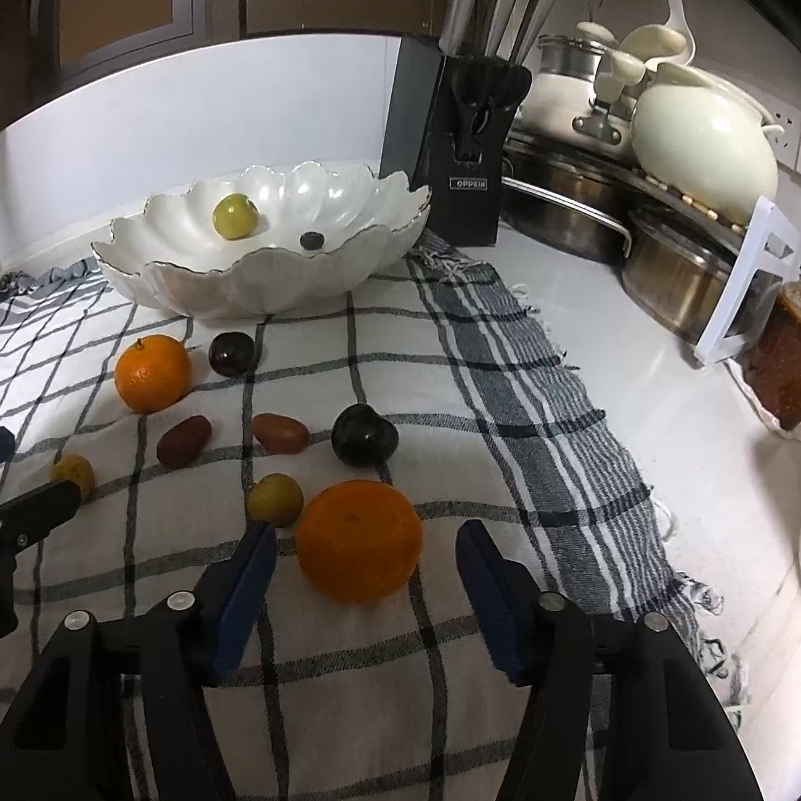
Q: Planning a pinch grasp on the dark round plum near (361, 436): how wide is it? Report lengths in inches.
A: 1.1 in.
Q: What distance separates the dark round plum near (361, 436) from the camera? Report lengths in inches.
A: 6.4 in.
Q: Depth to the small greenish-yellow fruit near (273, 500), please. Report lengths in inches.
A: 5.7 in.
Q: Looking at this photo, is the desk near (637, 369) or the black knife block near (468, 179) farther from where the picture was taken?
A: The black knife block.
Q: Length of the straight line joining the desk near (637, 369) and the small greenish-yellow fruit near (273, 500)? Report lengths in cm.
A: 26.8 cm.
